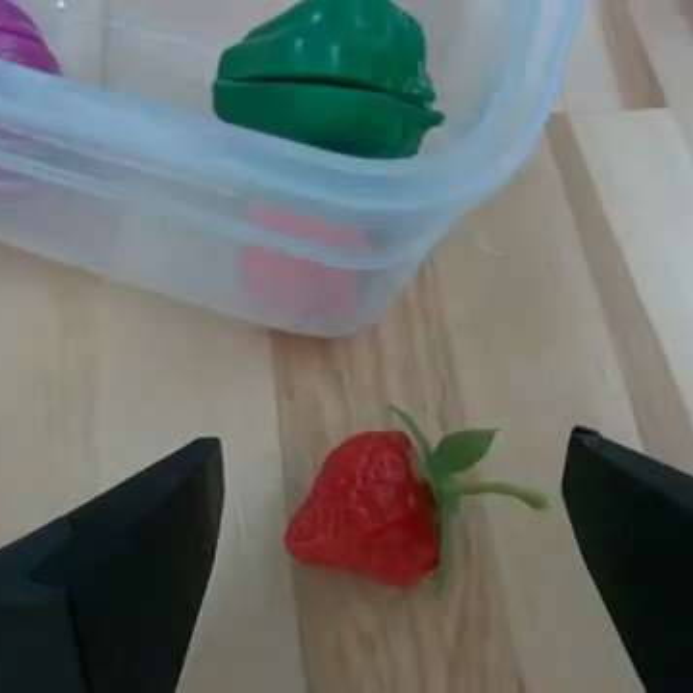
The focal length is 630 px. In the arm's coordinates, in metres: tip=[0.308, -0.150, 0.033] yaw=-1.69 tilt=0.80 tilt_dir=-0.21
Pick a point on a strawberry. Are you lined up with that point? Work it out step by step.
Strawberry: at (370, 520)
Where the gripper would land if it went straight down: (378, 479)
Gap right in the picture ≈ -0.001 m
Gap up in the picture ≈ -0.007 m
Picture right, in the arm's axes = (cos(yaw), sin(yaw)) = (cos(-1.69), sin(-1.69)) = (-0.119, -0.993)
Picture up, in the arm's axes = (-sin(yaw), cos(yaw)) = (0.993, -0.119)
Move = gap right × picture right + gap up × picture up = -0.001 × (-0.119, -0.993) + (-0.007) × (0.993, -0.119) = (-0.007, 0.002) m
Target = tip + move = (0.308, -0.150) + (-0.007, 0.002) = (0.301, -0.148) m
Length of the move = √((-0.007)² + 0.002²) = 0.007 m
Lined up (within 0.02 m)? 0.007 < 0.02, so yes
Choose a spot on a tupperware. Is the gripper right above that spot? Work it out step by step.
Tupperware: at (83, 164)
Where the gripper would land if it went straight down: (378, 479)
Gap right in the picture ≈ -0.048 m
Gap up in the picture ≈ 0.032 m
Picture right, in the arm's axes = (cos(yaw), sin(yaw)) = (cos(-1.69), sin(-1.69)) = (-0.119, -0.993)
Picture up, in the arm's axes = (-sin(yaw), cos(yaw)) = (0.993, -0.119)
Move = gap right × picture right + gap up × picture up = -0.048 × (-0.119, -0.993) + 0.032 × (0.993, -0.119) = (0.037, 0.044) m
Target = tip + move = (0.308, -0.150) + (0.037, 0.044) = (0.345, -0.106) m
Length of the move = √(0.037² + 0.044²) = 0.057 m
Lined up (within 0.02 m)? 0.057 ≥ 0.02, so no
